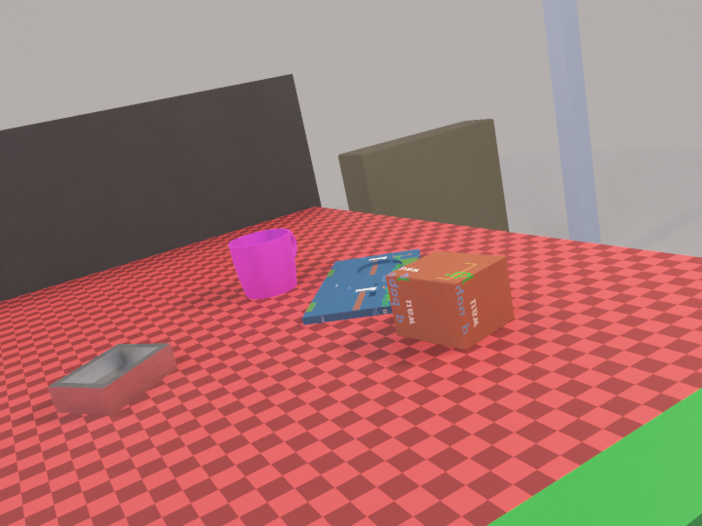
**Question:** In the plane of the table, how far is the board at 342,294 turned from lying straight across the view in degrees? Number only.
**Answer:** 81

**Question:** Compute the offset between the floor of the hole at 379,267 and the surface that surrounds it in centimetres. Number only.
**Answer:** 0.4

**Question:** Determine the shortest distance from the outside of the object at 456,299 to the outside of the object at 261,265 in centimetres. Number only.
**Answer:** 21.1

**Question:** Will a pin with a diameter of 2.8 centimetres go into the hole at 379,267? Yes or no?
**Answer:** yes

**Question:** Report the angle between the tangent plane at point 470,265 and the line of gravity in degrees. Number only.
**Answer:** 90

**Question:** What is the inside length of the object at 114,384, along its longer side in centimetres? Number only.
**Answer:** 6.7

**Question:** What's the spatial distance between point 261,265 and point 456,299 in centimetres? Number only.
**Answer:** 29.2

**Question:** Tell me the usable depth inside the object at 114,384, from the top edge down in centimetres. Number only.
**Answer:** 1.7

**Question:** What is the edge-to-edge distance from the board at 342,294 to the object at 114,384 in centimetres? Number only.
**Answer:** 12.2

